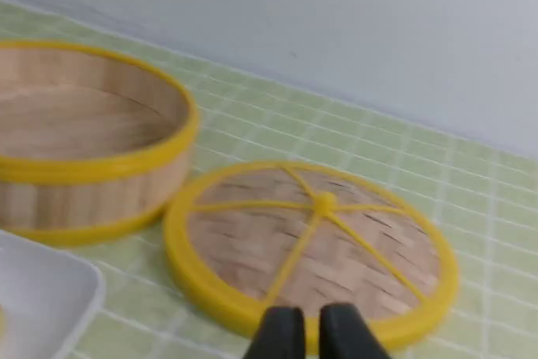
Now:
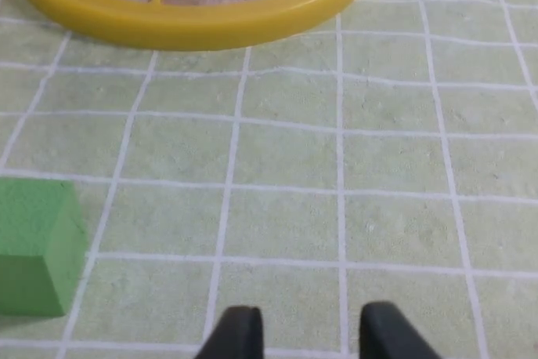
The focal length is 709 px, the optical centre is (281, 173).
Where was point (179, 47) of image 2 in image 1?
hidden
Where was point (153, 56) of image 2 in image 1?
hidden
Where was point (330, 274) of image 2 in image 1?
out of view
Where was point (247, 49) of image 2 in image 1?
out of view
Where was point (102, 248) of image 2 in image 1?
out of view
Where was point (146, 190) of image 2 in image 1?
out of view
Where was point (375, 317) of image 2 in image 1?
on the gripper
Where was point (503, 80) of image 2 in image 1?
out of view
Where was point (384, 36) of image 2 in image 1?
out of view
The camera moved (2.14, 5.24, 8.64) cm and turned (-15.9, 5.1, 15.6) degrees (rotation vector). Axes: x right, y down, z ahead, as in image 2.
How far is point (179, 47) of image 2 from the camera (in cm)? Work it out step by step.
Same point in image 1: hidden, so can't triangulate
Depth: about 37.5 cm
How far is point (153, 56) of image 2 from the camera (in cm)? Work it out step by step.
Same point in image 1: hidden, so can't triangulate
Depth: about 37.3 cm
